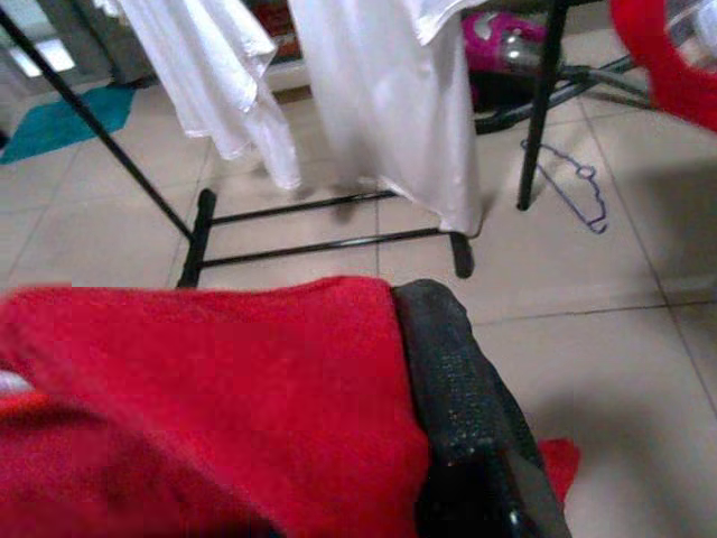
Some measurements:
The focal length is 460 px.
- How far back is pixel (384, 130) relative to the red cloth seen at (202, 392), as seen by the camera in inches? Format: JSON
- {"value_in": 31.7}
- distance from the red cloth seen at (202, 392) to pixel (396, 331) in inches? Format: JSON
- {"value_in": 1.2}
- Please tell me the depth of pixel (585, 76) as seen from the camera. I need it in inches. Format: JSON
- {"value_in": 43.1}
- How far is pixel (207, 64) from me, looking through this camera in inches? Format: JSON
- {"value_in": 24.3}
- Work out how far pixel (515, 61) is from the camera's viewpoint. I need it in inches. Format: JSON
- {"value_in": 40.0}
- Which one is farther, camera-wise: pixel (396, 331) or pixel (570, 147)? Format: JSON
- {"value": "pixel (570, 147)"}
